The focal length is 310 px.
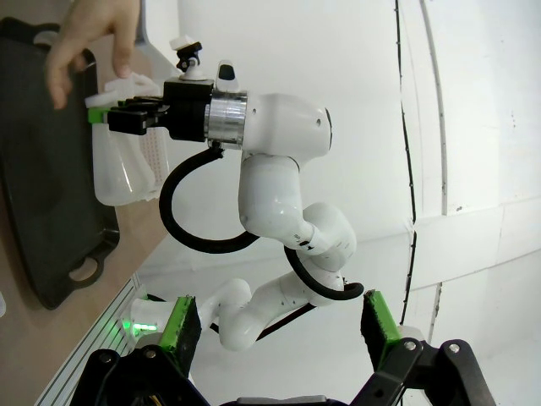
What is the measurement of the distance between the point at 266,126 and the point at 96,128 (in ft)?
0.80

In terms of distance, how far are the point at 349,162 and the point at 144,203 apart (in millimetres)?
1024

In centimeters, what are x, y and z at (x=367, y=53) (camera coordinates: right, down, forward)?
(47.5, -74.9, 132.1)

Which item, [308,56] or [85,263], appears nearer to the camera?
[85,263]

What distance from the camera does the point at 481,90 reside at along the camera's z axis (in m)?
1.39

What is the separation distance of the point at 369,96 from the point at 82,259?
1.38 meters

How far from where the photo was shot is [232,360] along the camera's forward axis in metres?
1.78

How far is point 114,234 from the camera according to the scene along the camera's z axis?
55.0 cm

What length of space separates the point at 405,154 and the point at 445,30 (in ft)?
2.54

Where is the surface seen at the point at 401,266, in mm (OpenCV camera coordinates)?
(761, 348, 1650)

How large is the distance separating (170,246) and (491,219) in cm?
196.3

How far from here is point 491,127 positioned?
1.44m

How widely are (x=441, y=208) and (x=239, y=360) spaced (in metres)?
1.54

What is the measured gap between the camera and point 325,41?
130.1 centimetres

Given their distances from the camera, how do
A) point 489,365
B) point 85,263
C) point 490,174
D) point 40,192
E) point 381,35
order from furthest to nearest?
point 489,365 → point 490,174 → point 381,35 → point 85,263 → point 40,192

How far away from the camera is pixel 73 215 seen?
440 millimetres

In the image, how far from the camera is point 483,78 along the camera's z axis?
1.36 metres

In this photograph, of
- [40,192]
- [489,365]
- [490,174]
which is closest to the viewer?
[40,192]

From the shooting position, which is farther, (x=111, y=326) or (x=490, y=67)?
(x=490, y=67)

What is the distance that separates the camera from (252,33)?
127.5 cm

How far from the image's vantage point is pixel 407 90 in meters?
1.38

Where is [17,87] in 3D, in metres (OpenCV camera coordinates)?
(-0.345, -0.163, 0.290)
